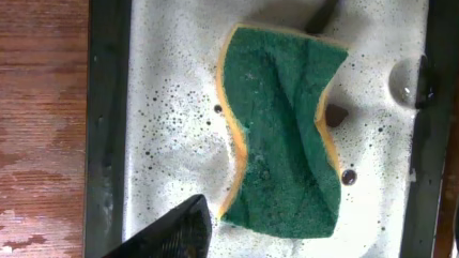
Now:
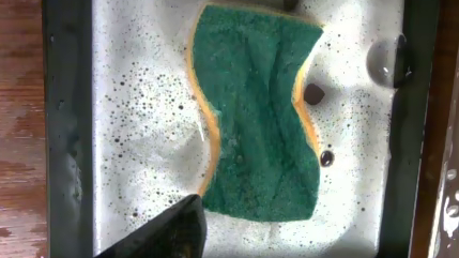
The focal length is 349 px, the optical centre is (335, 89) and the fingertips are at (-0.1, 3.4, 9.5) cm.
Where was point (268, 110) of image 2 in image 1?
[292, 129]
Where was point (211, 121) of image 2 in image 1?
[238, 137]
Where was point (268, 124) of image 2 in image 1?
[292, 142]
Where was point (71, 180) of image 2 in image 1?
[105, 191]
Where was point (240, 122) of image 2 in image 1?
[266, 139]
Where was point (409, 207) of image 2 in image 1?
[429, 227]
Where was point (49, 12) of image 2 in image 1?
[94, 33]
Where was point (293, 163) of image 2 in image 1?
[315, 181]
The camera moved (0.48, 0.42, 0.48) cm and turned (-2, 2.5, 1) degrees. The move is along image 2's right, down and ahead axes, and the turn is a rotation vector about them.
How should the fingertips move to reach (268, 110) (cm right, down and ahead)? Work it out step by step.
Same point in image 1: (292, 129)
Lens distortion: small
Corrected for the turn = (292, 129) rotated by (2, -2.5, -1) degrees = (277, 118)
Shift in x = 277 − 268 = 9 px, too small to triangulate
Depth ≈ 18.6 cm
Right of the camera = (x − centre x) × depth / focal length = (268 − 335) × 18.6 / 349 = -3.6 cm
Down from the camera = (y − centre y) × depth / focal length = (110 − 89) × 18.6 / 349 = 1.1 cm
From the fingertips = (right, down, depth) − fingertips = (-3.6, 1.1, 18.6) − (-0.1, 3.4, 9.5) = (-3.5, -2.3, 9.1) cm
Between the fingers? no
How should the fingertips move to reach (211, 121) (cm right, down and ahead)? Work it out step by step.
Same point in image 1: (238, 137)
Lens distortion: small
Corrected for the turn = (238, 137) rotated by (2, -2.5, -1) degrees = (223, 127)
Shift in x = 223 − 211 = 12 px
Pixels from centre = 223 − 335 = -112 px
Depth = (focal length × move right − pixels from centre × move ahead) / shift = (349 × 0.48 − (-112) × 0.48) / 12 = (167.52 − (-53.76)) / 12 = 221.28 / 12 = 18.4 cm
Right of the camera = (x − centre x) × depth / focal length = (211 − 335) × 18.4 / 349 = -6.5 cm
Down from the camera = (y − centre y) × depth / focal length = (121 − 89) × 18.4 / 349 = 1.7 cm
From the fingertips = (right, down, depth) − fingertips = (-6.5, 1.7, 18.4) − (-0.1, 3.4, 9.5) = (-6.4, -1.7, 8.9) cm
Between the fingers? no
